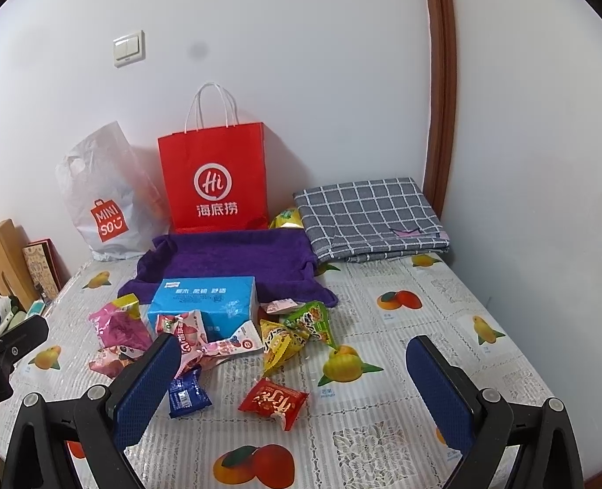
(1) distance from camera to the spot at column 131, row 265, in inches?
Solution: Depth: 21.2 in.
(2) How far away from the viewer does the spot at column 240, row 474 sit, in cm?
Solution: The spot at column 240, row 474 sits about 19.0 cm away.
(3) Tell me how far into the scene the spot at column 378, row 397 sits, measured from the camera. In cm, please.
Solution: That's 27.4 cm.
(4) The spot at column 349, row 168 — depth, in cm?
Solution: I'd estimate 68.8 cm.
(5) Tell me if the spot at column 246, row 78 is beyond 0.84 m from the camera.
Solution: No.
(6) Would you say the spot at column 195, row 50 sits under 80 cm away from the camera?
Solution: Yes.
